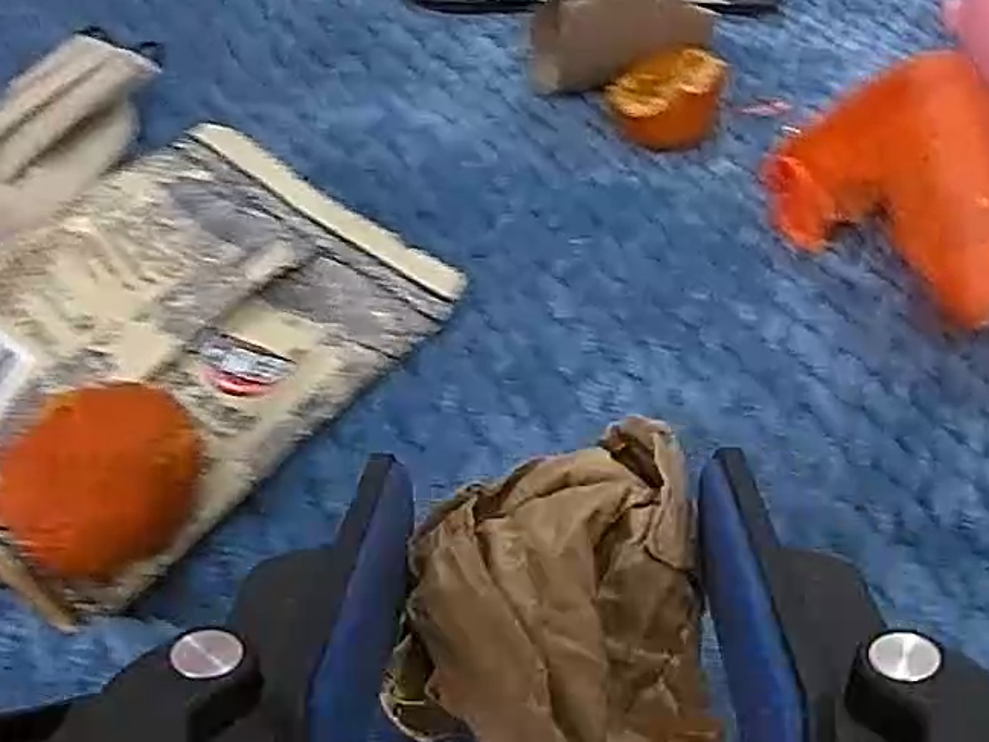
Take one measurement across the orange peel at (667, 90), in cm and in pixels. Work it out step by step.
Real span ≈ 3.1 cm
Edges: (652, 55), (692, 147)
Apparent span = sqrt((692 - 652)^2 + (147 - 55)^2) = 100 px
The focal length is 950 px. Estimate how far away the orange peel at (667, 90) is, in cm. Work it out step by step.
Depth = focal length * real span / apparent span = 950 * 3.1 / 100 = 29.4 cm
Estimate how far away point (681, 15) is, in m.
0.283
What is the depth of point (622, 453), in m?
0.128
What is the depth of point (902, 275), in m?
0.243
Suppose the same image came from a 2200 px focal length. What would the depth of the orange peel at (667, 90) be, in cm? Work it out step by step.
Depth = focal length * real span / apparent span = 2200 * 3.1 / 100 = 68.2 cm
